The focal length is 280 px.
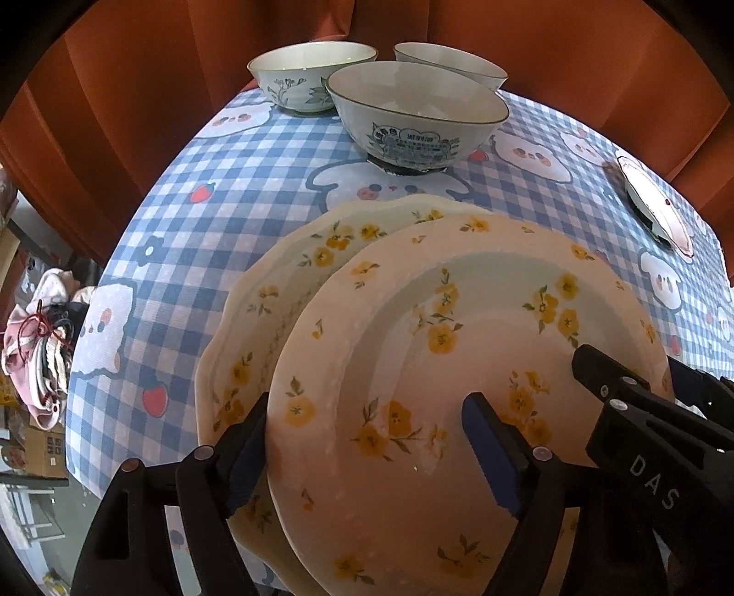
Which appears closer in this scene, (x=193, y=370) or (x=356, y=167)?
(x=193, y=370)

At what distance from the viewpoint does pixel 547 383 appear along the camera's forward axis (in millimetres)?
118

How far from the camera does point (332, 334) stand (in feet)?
0.333

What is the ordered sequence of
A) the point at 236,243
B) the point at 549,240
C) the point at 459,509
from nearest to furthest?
1. the point at 459,509
2. the point at 549,240
3. the point at 236,243

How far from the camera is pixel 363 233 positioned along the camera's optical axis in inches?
5.56

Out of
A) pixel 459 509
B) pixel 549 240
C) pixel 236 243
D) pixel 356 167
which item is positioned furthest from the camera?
pixel 356 167

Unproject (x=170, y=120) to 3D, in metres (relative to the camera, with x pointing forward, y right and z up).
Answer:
(0.315, -0.361, 0.363)

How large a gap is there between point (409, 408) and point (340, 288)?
0.183 feet

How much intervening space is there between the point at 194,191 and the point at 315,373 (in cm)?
20.4

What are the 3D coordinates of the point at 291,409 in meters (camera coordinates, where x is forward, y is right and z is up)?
(0.091, -0.027, -0.030)

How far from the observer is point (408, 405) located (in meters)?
0.112

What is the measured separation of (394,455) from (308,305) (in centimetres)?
6.8

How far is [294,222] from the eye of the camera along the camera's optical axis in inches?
6.94

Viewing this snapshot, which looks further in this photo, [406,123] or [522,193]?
[522,193]

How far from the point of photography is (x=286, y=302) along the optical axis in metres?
0.130

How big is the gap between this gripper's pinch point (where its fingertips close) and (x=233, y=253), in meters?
0.123

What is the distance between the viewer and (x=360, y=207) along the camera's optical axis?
13.7cm

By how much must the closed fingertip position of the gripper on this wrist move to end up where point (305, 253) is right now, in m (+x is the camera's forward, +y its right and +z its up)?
(0.001, -0.031, 0.067)

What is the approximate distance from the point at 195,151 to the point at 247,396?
261mm

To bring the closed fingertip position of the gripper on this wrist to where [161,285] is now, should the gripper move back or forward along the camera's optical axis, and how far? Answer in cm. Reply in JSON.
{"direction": "forward", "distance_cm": 2.4}

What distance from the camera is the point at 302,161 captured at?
201 millimetres

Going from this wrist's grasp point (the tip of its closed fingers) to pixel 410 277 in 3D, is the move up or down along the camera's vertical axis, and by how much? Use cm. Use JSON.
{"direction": "up", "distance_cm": 5.2}

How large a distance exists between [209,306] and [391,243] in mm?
114

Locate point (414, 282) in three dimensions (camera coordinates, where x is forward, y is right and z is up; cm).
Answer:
(11.1, 1.8, 1.5)

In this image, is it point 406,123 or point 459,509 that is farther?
point 406,123

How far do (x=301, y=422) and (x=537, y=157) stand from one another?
331 mm

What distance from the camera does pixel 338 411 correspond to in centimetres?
9.3
